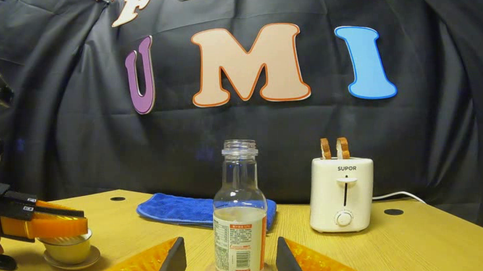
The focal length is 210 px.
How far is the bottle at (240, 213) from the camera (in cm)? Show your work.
Real span ≈ 5.5 cm
Opposite edges: (213, 213), (266, 213)
Apparent span = 266 - 213 = 53 px
Depth = focal length × real span / apparent span = 210 × 5.5 / 53 = 21.8 cm
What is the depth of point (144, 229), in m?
0.406
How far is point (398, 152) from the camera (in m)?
0.499
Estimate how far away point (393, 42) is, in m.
0.468
